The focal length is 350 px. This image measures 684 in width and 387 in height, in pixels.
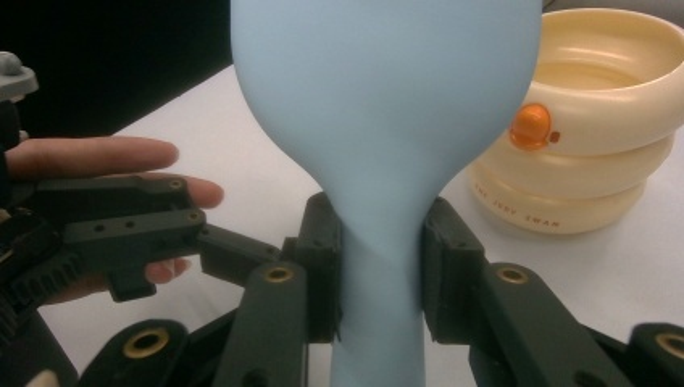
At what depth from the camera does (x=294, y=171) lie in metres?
0.304

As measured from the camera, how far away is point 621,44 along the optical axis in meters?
0.196

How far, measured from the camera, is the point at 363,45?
0.229 feet

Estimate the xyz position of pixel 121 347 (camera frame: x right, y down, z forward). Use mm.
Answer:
(-34, 24, 54)

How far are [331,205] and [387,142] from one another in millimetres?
23

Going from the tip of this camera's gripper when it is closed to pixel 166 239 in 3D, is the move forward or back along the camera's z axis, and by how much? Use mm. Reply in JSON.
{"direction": "forward", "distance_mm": 24}

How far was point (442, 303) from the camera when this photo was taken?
7.4 centimetres

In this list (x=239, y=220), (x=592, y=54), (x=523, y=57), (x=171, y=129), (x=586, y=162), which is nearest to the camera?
(x=523, y=57)

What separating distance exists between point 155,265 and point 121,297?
2.1cm

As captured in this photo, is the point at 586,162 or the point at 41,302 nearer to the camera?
the point at 41,302

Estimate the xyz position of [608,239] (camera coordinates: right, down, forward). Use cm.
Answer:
(16.0, 2.8, 20.8)

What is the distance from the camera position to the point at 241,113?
1.252ft

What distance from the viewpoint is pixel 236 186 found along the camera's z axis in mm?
306

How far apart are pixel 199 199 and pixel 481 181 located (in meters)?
0.166

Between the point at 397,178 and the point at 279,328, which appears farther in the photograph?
the point at 397,178

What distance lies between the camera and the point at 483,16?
7.1 cm

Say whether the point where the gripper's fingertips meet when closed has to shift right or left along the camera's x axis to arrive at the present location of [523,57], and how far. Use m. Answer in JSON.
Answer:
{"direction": "right", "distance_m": 0.030}

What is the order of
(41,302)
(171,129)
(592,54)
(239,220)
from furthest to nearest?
(171,129) > (239,220) > (592,54) > (41,302)

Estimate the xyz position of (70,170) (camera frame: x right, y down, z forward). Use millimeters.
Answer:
(-121, -10, 155)

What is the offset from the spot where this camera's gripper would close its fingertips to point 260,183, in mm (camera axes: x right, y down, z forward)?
(-79, -15, 191)

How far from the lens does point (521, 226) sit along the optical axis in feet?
0.707

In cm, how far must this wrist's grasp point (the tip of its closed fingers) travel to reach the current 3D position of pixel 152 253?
8.7

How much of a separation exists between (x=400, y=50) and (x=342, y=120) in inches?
0.72

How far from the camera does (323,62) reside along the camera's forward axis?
0.237 ft

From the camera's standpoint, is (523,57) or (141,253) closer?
(523,57)

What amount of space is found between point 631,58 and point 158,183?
0.256m

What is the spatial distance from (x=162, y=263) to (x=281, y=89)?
0.103 m
